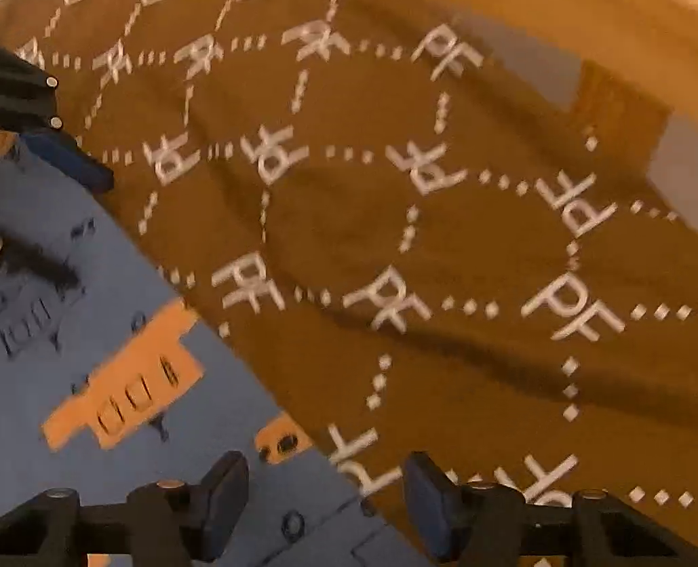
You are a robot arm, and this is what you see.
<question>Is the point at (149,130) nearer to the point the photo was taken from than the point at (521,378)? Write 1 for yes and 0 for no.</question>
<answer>0</answer>
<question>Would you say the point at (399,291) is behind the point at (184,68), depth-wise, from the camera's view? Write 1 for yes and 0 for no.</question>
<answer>0</answer>
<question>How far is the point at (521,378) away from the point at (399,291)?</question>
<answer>60 millimetres</answer>
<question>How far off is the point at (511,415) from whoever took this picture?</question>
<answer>162 millimetres</answer>
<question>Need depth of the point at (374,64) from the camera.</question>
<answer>247 millimetres</answer>
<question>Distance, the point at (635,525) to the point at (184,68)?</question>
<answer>309 millimetres</answer>
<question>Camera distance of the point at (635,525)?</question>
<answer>72 millimetres</answer>
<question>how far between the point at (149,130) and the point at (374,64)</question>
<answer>132 millimetres</answer>
